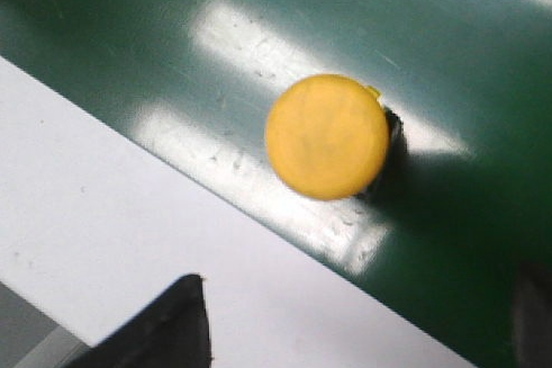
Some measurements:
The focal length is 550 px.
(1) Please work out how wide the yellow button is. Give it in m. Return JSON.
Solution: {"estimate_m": 0.036}
